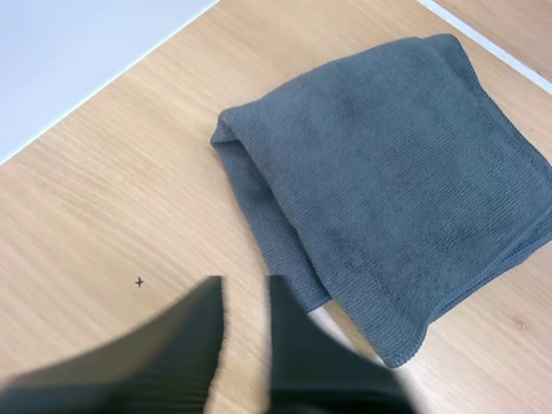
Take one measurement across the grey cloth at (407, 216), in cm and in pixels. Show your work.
True size ≈ 17.8 cm
Endpoints: (303, 74), (467, 296)
Size in pixels = √((467 − 303)² + (296 − 74)²) = 276 px
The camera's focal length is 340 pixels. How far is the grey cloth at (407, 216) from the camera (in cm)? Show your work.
Depth = focal length × true size / size in pixels = 340 × 17.8 / 276 = 21.9 cm
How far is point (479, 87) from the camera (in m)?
0.258
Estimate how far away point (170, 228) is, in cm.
21.2
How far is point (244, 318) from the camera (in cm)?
20.2
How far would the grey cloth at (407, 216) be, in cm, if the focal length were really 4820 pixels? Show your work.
Depth = focal length × true size / size in pixels = 4820 × 17.8 / 276 = 310.9 cm
